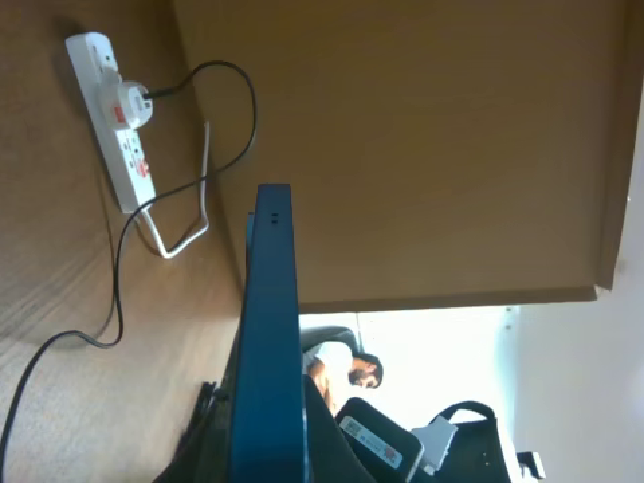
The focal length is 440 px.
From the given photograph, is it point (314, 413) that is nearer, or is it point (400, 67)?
point (314, 413)

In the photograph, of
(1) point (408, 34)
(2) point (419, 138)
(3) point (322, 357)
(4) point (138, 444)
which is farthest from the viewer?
(3) point (322, 357)

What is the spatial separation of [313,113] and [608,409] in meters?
3.339

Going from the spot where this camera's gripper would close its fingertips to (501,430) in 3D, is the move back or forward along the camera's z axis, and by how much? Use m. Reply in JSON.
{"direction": "forward", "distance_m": 0.195}

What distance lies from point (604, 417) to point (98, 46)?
3.776m

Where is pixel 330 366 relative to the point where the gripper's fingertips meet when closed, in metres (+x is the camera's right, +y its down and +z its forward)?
(0.059, 0.749, 2.640)

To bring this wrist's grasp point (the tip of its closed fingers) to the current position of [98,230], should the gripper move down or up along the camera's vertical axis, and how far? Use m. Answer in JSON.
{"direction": "up", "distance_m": 0.047}

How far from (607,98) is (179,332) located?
846mm

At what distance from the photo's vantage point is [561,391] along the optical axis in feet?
10.256

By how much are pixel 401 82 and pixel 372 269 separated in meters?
0.399

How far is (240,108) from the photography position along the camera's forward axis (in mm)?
860

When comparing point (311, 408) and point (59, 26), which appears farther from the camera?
point (59, 26)

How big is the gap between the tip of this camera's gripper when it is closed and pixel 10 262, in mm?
342

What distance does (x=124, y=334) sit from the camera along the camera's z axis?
19.35 inches

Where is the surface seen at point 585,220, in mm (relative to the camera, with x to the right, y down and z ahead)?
(526, -42, 924)

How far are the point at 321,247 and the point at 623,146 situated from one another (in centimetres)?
60.0

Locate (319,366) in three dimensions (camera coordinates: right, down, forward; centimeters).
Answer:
(-1.8, 78.3, 272.8)

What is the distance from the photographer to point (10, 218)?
33.7cm

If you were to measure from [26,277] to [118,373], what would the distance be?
0.172 m

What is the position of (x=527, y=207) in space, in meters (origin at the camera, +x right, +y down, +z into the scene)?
(0.412, -0.069, 0.917)

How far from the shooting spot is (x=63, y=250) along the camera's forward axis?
0.400m

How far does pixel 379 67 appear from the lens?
0.814 metres

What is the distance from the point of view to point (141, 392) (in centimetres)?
51.5

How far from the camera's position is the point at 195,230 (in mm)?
762

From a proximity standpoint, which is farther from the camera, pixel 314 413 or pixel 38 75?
pixel 38 75

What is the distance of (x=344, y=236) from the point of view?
3.171ft

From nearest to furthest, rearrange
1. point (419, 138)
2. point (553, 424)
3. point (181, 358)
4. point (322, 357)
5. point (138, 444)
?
point (138, 444) → point (181, 358) → point (419, 138) → point (322, 357) → point (553, 424)
